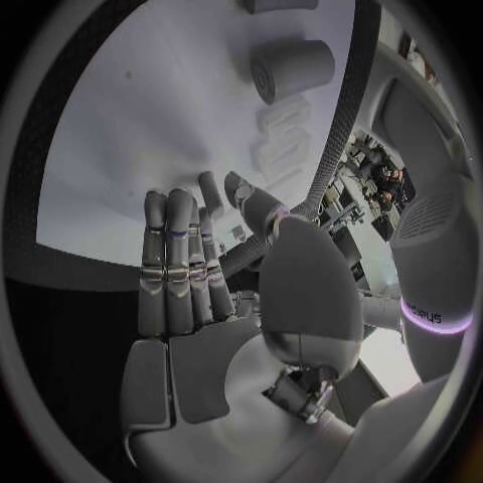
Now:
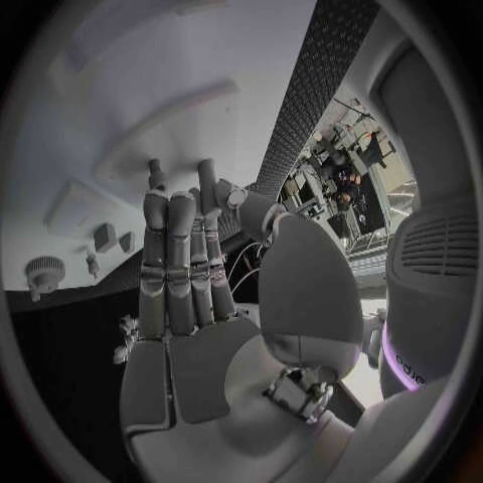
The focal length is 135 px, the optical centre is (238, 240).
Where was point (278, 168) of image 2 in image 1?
[318, 188]
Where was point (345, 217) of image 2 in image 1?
[389, 218]
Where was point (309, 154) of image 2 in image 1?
[346, 158]
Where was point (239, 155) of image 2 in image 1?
[299, 188]
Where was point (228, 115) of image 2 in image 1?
[297, 175]
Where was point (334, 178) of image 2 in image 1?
[374, 178]
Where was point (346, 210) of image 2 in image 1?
[389, 210]
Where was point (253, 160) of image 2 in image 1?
[305, 188]
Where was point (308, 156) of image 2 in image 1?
[345, 160]
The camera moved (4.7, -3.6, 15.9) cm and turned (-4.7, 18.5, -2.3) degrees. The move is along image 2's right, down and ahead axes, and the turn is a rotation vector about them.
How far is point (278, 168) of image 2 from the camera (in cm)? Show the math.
Same point in image 1: (318, 188)
Lens distortion: too large to triangulate
Depth by eye ≈ 24.5 cm
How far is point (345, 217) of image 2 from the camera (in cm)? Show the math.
Same point in image 1: (389, 218)
Lens distortion: too large to triangulate
Depth by eye ≈ 214.2 cm
